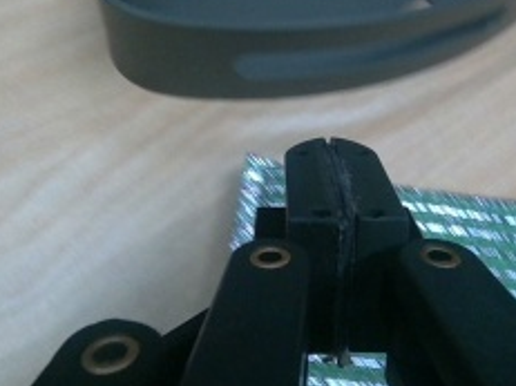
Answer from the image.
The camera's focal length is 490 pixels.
The vector from the shelf at pixel column 334, row 41 to point column 75, row 299 has a length of twelve centimetres.
The vector from point column 483, row 242 to point column 409, row 148 has a length of four centimetres.
The vector from point column 409, row 231 to point column 443, row 295 has a length of two centimetres.
The vector from point column 425, row 340 to point column 38, row 317 has a length of twelve centimetres.
Seen from the camera, point column 75, row 299 lies at a depth of fifteen centimetres.
